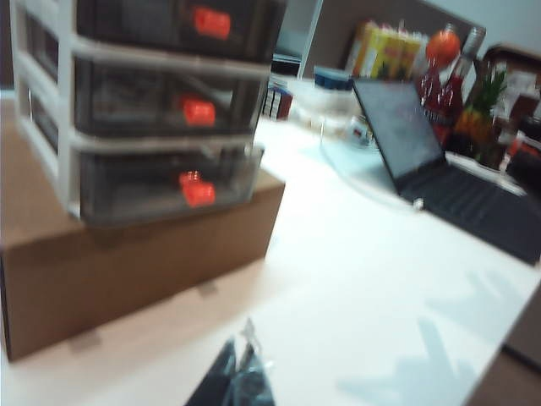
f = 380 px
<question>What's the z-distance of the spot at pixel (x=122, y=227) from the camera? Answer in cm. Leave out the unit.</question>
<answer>26.5</answer>
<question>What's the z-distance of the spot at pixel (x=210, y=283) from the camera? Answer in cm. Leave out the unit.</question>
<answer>36.0</answer>
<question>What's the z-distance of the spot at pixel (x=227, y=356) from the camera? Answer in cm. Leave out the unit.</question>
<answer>27.7</answer>
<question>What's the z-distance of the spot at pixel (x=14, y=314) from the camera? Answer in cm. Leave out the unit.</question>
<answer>23.2</answer>
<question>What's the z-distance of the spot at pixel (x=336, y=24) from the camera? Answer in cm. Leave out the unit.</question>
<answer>95.9</answer>
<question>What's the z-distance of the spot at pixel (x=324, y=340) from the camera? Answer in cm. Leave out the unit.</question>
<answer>33.4</answer>
